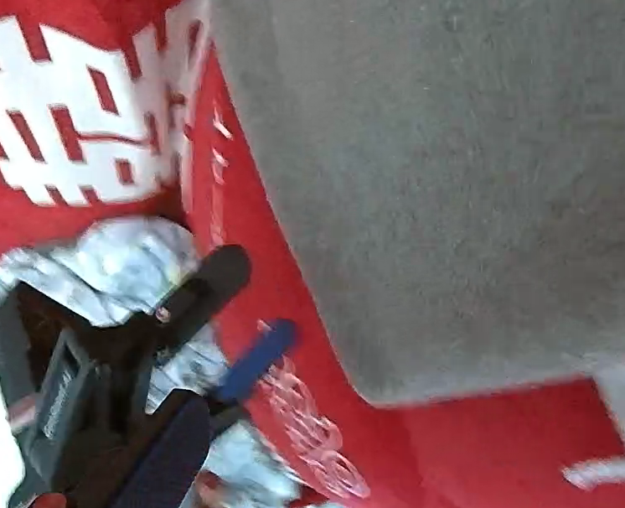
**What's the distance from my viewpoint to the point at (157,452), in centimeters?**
About 9.5 cm.

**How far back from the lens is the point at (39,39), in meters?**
Approximately 0.369 m.

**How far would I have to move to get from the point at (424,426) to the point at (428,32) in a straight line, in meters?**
~0.213 m

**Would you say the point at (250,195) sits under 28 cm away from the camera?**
No

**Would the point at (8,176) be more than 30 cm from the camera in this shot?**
Yes

